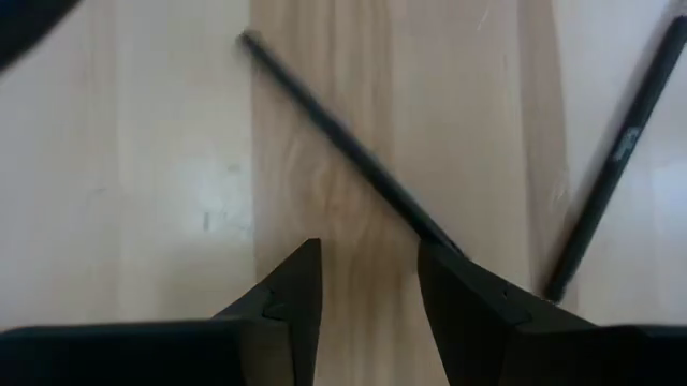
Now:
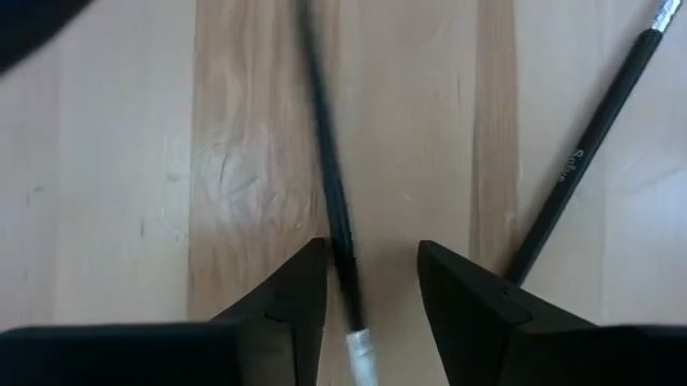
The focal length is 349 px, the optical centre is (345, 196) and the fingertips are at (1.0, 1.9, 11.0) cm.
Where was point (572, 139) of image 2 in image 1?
[617, 123]
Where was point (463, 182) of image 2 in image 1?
[516, 165]
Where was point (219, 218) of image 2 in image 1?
[282, 205]
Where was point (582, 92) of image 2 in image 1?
[623, 79]
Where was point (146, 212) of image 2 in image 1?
[209, 207]
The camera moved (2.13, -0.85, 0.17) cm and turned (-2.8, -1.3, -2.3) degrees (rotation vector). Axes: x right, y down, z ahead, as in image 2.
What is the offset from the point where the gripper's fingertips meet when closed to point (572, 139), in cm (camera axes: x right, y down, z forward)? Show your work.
In image 1: (617, 123)
Lens distortion: small
Corrected for the turn = (617, 123) rotated by (2.8, 1.3, 2.3) degrees = (636, 115)
Disparity in x = 636 - 572 = 64 px
Pixels from centre = 636 - 345 = 291 px
Depth = (focal length × move right - pixels from centre × move ahead) / disparity = (349 × 2.13 - 291 × 0.17) / 64 = (743.37 - 49.47) / 64 = 693.9 / 64 = 10.8 cm
Right of the camera = (x - centre x) × depth / focal length = (572 - 345) × 10.8 / 349 = 7.0 cm
Down from the camera = (y - centre y) × depth / focal length = (139 - 196) × 10.8 / 349 = -1.8 cm
Offset = (right, down, depth) - fingertips = (7.0, -1.8, 10.8) - (1.0, 1.9, 11.0) = (6.0, -3.7, -0.2) cm
If I closed now, would that point be between the fingertips? no
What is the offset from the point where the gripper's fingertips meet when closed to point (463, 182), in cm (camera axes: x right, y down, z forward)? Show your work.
In image 1: (516, 165)
Lens distortion: small
Corrected for the turn = (516, 165) rotated by (2.8, 1.3, 2.3) degrees = (528, 154)
Disparity in x = 528 - 463 = 65 px
Pixels from centre = 528 - 345 = 183 px
Depth = (focal length × move right - pixels from centre × move ahead) / disparity = (349 × 2.13 - 183 × 0.17) / 65 = (743.37 - 31.11) / 65 = 712.26 / 65 = 11.0 cm
Right of the camera = (x - centre x) × depth / focal length = (463 - 345) × 11.0 / 349 = 3.7 cm
Down from the camera = (y - centre y) × depth / focal length = (182 - 196) × 11.0 / 349 = -0.4 cm
Offset = (right, down, depth) - fingertips = (3.7, -0.4, 11.0) - (1.0, 1.9, 11.0) = (2.7, -2.3, 0.0) cm
If I closed now, would that point be between the fingertips? no
